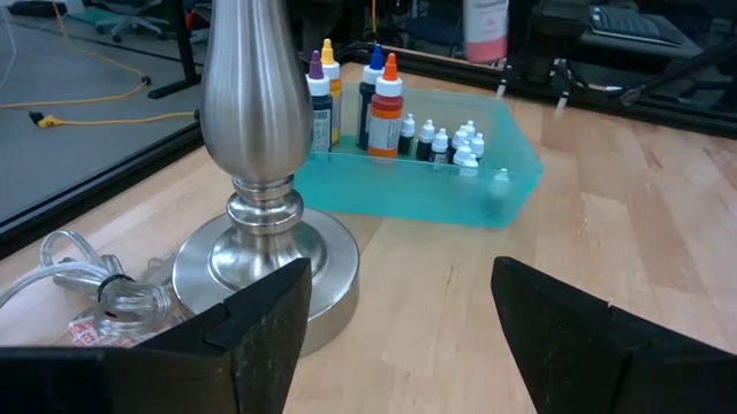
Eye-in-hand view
distance from camera to the tray @ column 507, row 185?
A. 20.1 in
B. 12.8 in
C. 5.2 in
D. 8.1 in
B
distance camera the spot at pixel column 80, row 139
A. 53.1 in
B. 80.4 in
B
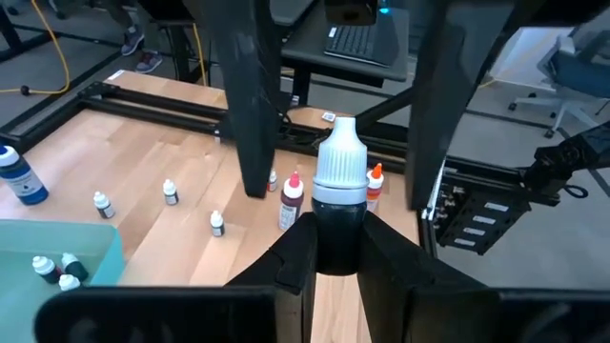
distance from camera to the food coloring bottle @ column 339, row 224?
A. 2.5 in
B. 9.2 in
C. 3.9 in
D. 6.0 in
C
distance camera the white cap @ column 340, row 156
A. 0.8 in
B. 1.4 in
C. 4.0 in
D. 2.3 in
C
